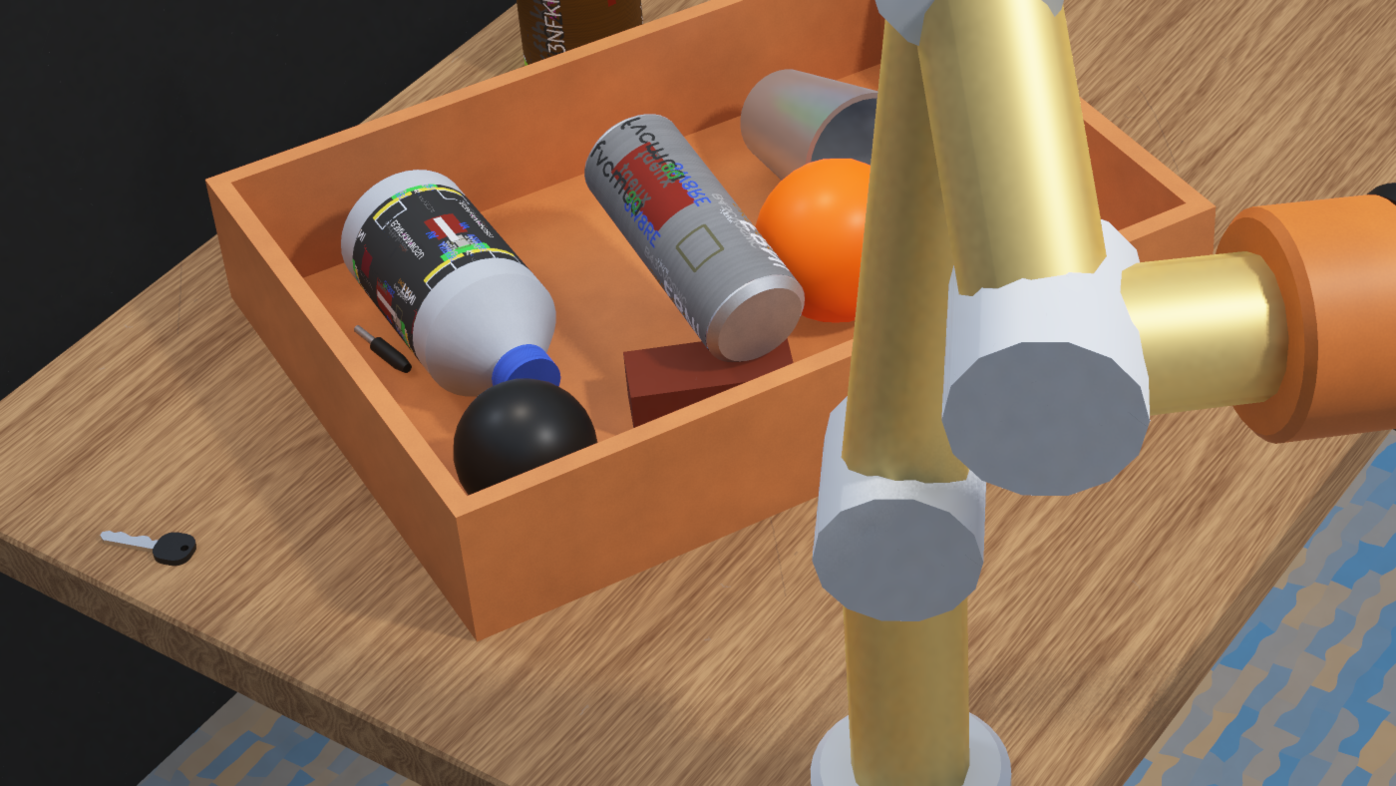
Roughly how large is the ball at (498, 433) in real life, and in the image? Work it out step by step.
True size: about 6.1 cm
Endpoints: (453, 452), (577, 401)
Apparent size = sqrt((577 - 453)^2 + (452 - 401)^2) = 134 px
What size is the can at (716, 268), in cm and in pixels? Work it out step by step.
True size: about 13.9 cm
Endpoints: (608, 131), (777, 346)
Apparent size = sqrt((777 - 608)^2 + (346 - 131)^2) = 273 px
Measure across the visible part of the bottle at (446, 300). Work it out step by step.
True size: about 6.8 cm
Endpoints: (401, 337), (511, 249)
Apparent size = sqrt((511 - 401)^2 + (337 - 249)^2) = 141 px
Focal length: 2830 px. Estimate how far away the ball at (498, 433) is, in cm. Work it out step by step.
Depth = focal length * true size / apparent size = 2830 * 6.1 / 134 = 128.8 cm
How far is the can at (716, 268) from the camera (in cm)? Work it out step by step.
Depth = focal length * true size / apparent size = 2830 * 13.9 / 273 = 144.1 cm
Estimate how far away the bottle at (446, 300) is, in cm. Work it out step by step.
Depth = focal length * true size / apparent size = 2830 * 6.8 / 141 = 136.5 cm
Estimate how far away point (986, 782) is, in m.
1.128
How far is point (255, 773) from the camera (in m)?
2.210
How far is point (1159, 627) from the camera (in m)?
1.236
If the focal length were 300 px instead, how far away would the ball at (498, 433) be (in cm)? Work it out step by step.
Depth = focal length * true size / apparent size = 300 * 6.1 / 134 = 13.7 cm
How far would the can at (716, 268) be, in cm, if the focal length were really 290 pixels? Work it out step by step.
Depth = focal length * true size / apparent size = 290 * 13.9 / 273 = 14.8 cm
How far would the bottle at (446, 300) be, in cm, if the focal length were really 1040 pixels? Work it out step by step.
Depth = focal length * true size / apparent size = 1040 * 6.8 / 141 = 50.2 cm
